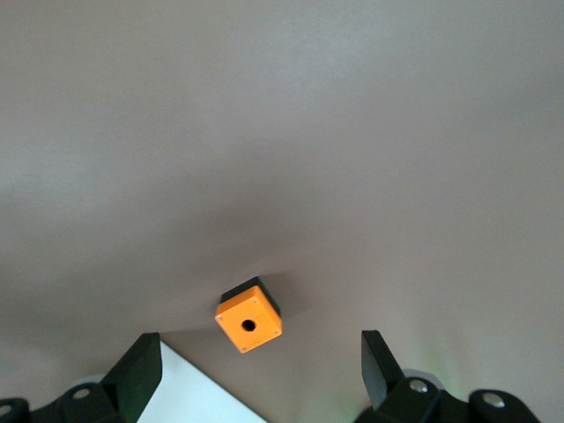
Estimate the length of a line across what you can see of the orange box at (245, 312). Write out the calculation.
Actual span ≈ 8.7 cm
Edges: (235, 294), (263, 344)
Span in pixels = √((263 - 235)² + (344 - 294)²) = 57 px
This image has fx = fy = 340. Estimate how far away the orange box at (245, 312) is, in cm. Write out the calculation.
Depth = focal length × actual span / span in pixels = 340 × 8.7 / 57 = 51.9 cm
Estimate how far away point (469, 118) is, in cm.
48.6
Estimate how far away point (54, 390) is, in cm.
61.9
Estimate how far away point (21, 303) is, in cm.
56.3
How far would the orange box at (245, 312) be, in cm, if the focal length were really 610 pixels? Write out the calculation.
Depth = focal length × actual span / span in pixels = 610 × 8.7 / 57 = 93.1 cm
